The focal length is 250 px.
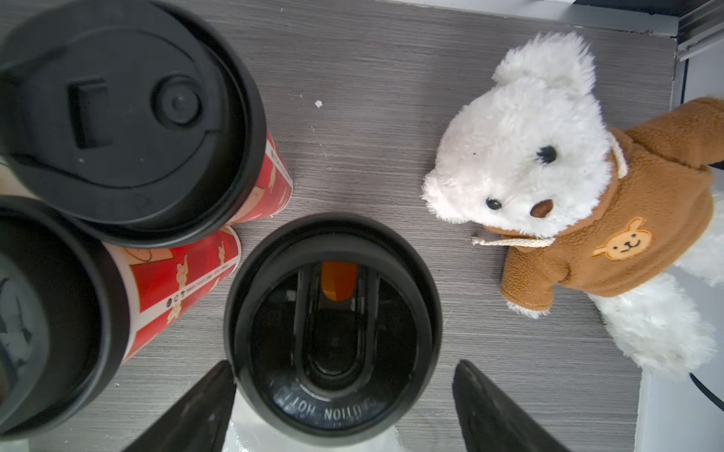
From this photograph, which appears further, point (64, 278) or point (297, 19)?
point (297, 19)

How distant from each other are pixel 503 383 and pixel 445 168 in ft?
0.783

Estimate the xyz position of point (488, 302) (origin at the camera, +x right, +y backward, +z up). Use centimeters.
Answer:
(15.7, -28.3, -7.8)

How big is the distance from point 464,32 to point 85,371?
15.27 inches

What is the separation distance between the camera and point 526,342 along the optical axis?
0.935 feet

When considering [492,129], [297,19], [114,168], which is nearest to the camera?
[114,168]

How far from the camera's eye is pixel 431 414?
28.3 cm

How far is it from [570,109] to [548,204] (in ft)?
0.204

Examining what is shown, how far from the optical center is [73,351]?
0.093 metres

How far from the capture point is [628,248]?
0.206 m

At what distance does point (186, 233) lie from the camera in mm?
99

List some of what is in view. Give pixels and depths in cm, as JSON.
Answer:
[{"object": "white teddy bear", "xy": [520, 149], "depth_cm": 18.1}]

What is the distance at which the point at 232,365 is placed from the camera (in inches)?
3.60

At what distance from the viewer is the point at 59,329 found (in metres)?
0.088

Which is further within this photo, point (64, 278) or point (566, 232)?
point (566, 232)

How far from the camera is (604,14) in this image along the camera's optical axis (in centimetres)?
29.3

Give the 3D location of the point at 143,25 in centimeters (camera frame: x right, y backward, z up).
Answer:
(-6.8, -8.4, 6.3)

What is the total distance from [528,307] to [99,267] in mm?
316
